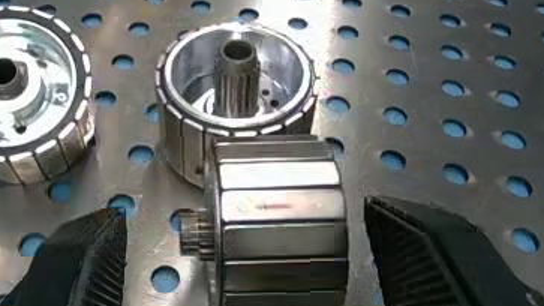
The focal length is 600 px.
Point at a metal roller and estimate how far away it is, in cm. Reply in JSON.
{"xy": [269, 234], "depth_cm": 9.8}
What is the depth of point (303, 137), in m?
0.111
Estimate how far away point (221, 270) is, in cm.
10.0
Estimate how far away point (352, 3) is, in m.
0.188
